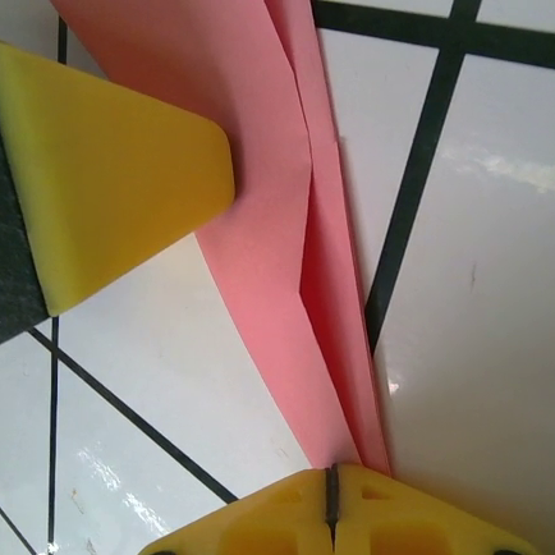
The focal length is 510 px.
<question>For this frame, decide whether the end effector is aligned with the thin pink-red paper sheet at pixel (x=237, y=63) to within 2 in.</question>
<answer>no</answer>
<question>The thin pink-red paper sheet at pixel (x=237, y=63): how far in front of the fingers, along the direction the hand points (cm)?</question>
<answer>3.2 cm</answer>
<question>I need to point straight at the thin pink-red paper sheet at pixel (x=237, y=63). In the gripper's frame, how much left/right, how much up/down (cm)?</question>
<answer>left: 1.7 cm; up: 7.2 cm</answer>
